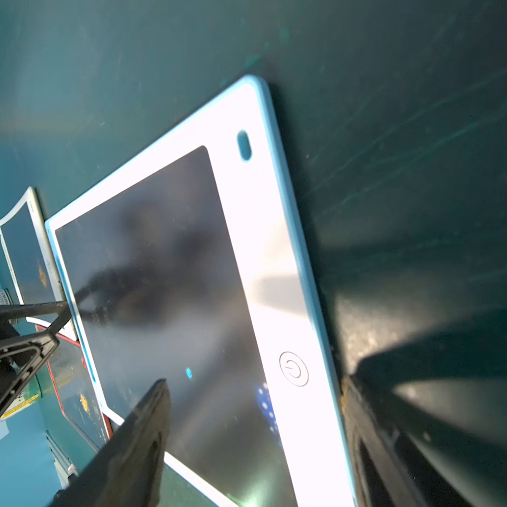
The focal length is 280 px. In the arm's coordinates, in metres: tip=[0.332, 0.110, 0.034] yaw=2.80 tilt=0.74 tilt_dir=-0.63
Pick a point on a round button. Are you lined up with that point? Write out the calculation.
Round button: at (293, 368)
Spot straight below the gripper: (284, 370)
Error right in the picture ≈ 0.004 m
Error up in the picture ≈ 0.003 m
Picture right, in the arm's axes = (cos(yaw), sin(yaw)) = (cos(2.80), sin(2.80)) = (-0.942, 0.335)
Picture up, in the arm's axes = (-sin(yaw), cos(yaw)) = (-0.335, -0.942)
Move = error right * picture right + error up * picture up = 0.004 * (-0.942, 0.335) + 0.003 * (-0.335, -0.942) = (-0.005, -0.001) m
Goal = tip + move = (0.332, 0.110) + (-0.005, -0.001) = (0.327, 0.109) m
Length of the move = sqrt((-0.005)^2 + (-0.001)^2) = 0.005 m
Lined up (within 0.02 m)? 0.005 < 0.02, so yes
